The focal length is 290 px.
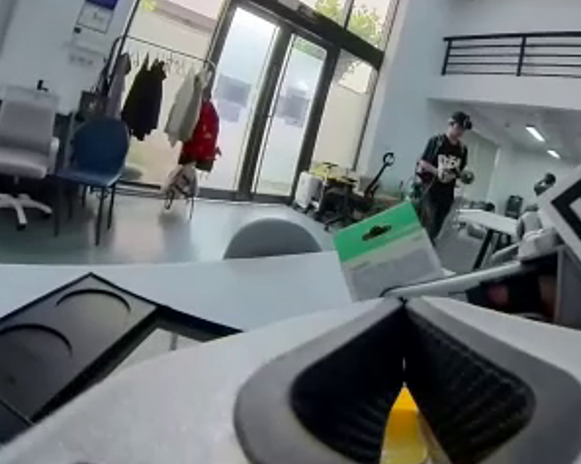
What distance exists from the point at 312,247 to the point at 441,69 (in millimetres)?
5275

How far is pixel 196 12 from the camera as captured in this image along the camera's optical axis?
2.825 metres

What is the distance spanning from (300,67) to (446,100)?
9.317ft

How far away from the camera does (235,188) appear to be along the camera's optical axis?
3946mm

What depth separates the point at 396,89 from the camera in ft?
13.579

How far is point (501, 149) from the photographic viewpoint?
19.214 feet

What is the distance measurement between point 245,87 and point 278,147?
0.909 m

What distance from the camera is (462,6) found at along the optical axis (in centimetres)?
380.3

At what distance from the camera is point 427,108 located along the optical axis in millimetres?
4582

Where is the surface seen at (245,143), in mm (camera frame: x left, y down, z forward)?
(599, -1076, 3769)

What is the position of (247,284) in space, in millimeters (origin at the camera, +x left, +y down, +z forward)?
(86, 105, 633)

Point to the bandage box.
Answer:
(386, 245)

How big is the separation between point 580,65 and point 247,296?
496.4 centimetres

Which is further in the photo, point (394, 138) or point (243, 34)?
point (394, 138)

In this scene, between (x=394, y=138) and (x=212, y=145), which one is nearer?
(x=212, y=145)

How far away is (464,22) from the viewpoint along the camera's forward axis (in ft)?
12.561

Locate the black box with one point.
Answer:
(47, 345)

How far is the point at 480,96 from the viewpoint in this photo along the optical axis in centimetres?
381.9
